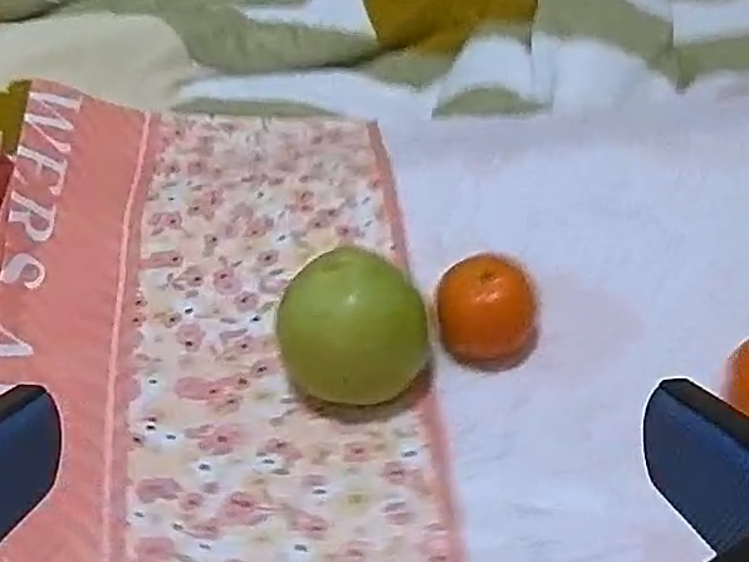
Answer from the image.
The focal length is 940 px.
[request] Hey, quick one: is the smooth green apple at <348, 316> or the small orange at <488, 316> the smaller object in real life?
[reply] The small orange
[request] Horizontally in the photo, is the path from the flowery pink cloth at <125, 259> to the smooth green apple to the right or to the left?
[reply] Right
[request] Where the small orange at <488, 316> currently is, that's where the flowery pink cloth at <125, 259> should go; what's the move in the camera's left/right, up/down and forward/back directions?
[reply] 14.0cm to the right, 1.4cm down and 5.7cm back
